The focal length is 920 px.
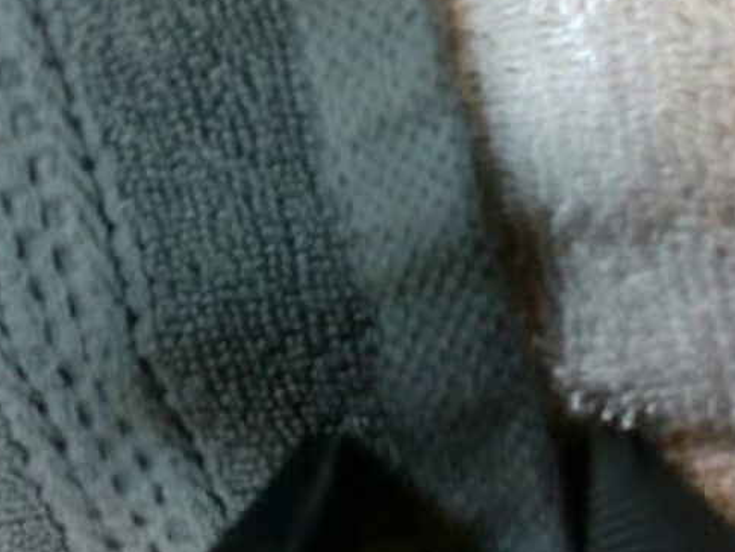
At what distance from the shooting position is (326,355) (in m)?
0.125

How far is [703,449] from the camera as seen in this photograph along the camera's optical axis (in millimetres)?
110

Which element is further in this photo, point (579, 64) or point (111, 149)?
point (111, 149)

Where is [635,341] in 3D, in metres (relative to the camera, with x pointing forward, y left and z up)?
(0.109, -0.032, -0.008)

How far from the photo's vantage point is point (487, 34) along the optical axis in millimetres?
107

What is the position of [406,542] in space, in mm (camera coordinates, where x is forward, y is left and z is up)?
(125, -5, -36)

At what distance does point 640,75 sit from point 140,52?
0.064 metres

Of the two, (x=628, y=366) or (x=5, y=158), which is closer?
(x=628, y=366)

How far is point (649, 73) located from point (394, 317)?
0.043 meters

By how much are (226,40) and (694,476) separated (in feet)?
0.263

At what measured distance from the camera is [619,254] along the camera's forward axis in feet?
0.353

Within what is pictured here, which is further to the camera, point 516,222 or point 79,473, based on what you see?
point 79,473

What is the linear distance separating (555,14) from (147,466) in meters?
0.088

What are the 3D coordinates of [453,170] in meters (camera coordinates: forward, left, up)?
(0.113, -0.011, 0.013)

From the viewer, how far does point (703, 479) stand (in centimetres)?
11.1

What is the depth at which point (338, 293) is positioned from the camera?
12.2 centimetres

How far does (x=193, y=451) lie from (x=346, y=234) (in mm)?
42

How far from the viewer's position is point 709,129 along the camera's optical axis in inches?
3.94

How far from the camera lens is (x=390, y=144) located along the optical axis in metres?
0.115

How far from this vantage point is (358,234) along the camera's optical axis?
0.390ft

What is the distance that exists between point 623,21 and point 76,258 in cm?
8.0
